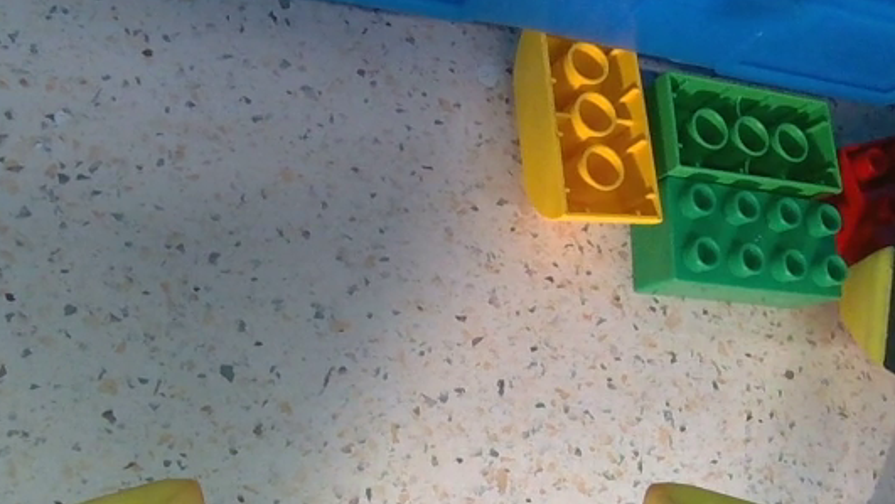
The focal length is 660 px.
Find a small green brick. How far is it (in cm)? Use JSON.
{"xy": [728, 243], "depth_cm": 19.3}
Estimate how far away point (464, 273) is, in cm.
18.5
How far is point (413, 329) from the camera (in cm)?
17.7
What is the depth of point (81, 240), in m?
0.156
